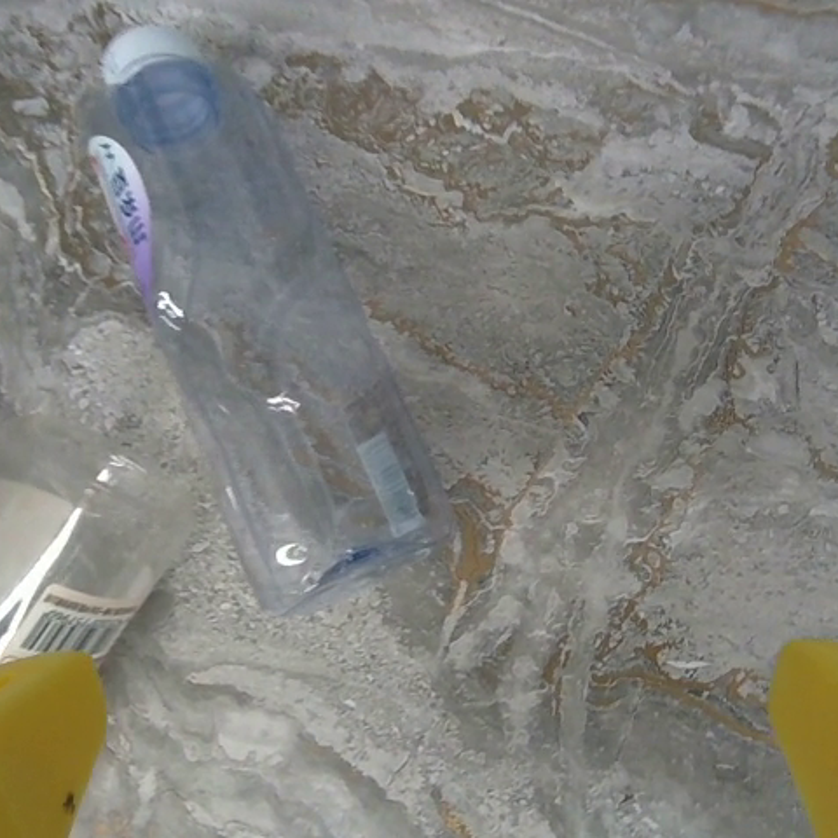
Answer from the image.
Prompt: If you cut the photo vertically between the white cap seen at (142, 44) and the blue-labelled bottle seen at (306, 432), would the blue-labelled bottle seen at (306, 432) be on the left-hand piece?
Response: No.

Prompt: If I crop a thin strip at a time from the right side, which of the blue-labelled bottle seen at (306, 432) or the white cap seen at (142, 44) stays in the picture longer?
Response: The white cap.

